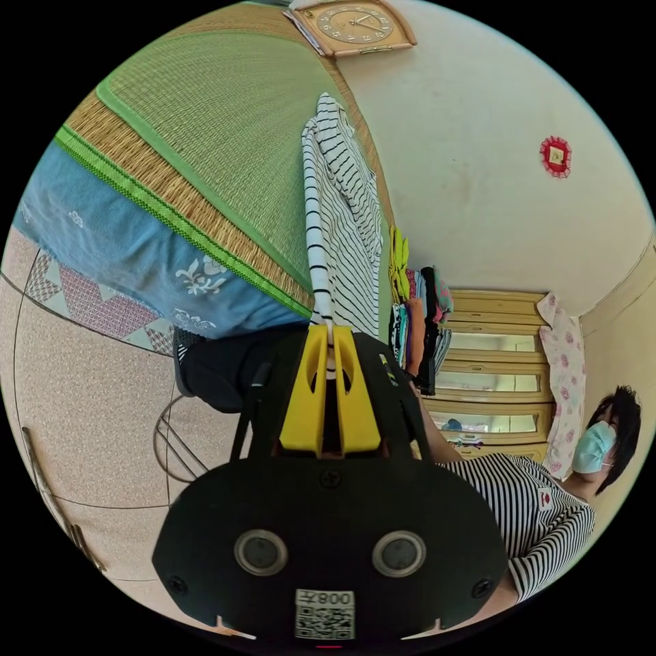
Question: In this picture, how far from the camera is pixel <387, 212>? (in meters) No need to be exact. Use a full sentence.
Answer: Relative to the camera, pixel <387, 212> sits at a depth of 0.89m.

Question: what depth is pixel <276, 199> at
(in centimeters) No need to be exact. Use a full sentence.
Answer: The depth of pixel <276, 199> is 20cm.

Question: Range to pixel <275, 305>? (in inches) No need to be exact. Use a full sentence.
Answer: Looking through the camera, pixel <275, 305> is about 9in away.

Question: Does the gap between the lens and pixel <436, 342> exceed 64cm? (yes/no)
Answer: yes

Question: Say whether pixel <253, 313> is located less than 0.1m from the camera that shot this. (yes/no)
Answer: no

